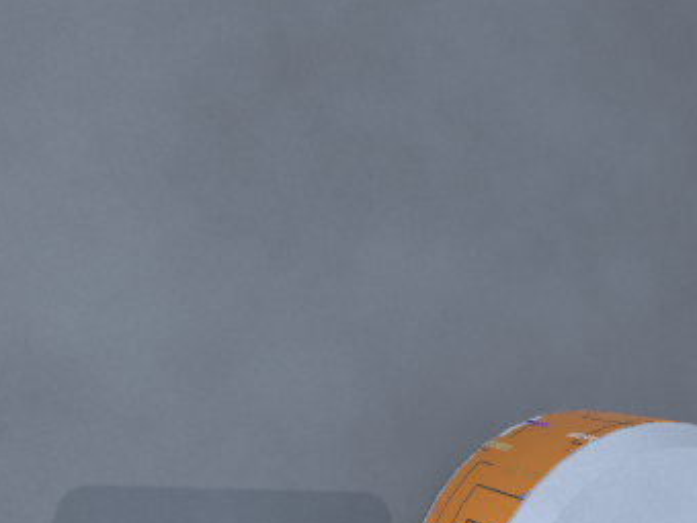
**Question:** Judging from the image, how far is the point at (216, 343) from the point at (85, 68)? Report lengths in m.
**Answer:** Straight line: 0.059 m.

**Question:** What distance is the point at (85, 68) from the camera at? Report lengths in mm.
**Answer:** The depth is 163 mm.

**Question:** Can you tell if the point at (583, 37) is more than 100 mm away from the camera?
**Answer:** yes

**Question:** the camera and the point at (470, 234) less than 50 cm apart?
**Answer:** yes

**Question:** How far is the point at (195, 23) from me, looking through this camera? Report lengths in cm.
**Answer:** It's roughly 17.2 cm from the lens.

